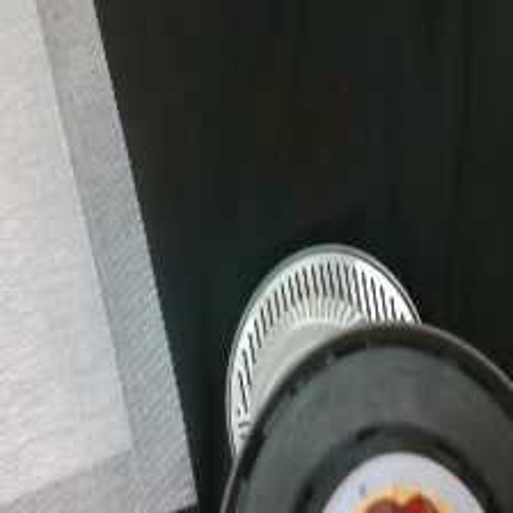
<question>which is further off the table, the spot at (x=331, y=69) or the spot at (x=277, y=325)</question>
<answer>spot at (x=277, y=325)</answer>
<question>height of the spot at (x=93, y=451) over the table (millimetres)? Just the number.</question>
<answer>0</answer>
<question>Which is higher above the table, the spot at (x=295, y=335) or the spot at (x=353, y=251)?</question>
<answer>spot at (x=295, y=335)</answer>
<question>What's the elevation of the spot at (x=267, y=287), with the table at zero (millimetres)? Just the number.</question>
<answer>21</answer>
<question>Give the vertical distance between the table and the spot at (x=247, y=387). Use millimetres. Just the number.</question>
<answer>23</answer>
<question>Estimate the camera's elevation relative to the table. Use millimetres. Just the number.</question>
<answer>420</answer>
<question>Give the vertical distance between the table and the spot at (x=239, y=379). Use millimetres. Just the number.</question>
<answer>22</answer>
